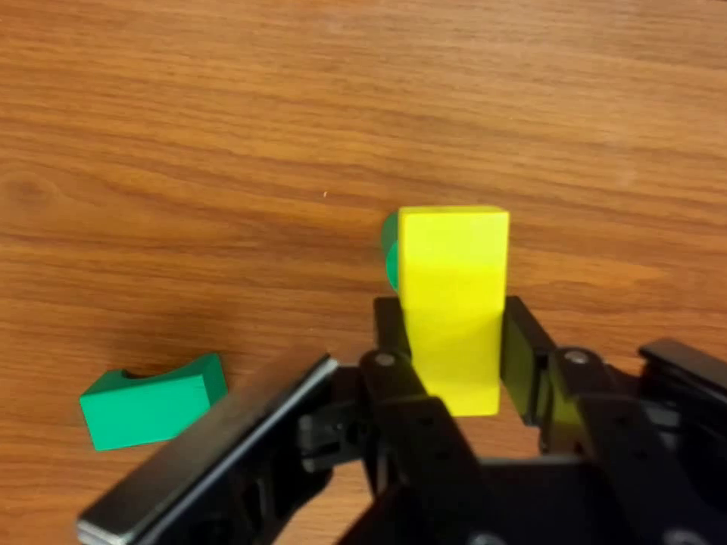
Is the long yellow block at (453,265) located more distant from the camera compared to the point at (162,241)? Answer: No
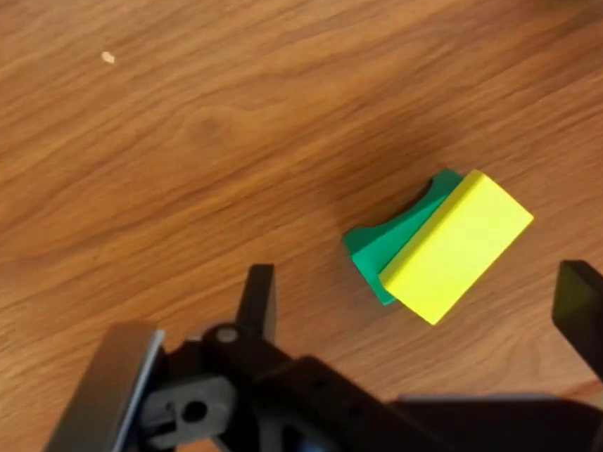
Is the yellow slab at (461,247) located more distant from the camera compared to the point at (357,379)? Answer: No
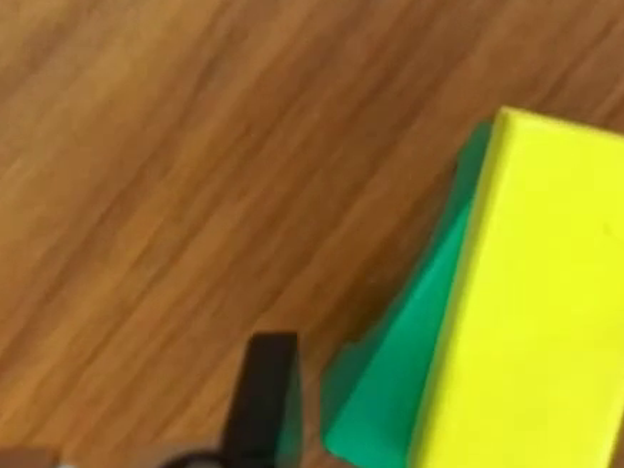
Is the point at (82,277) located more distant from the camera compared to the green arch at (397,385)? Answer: Yes
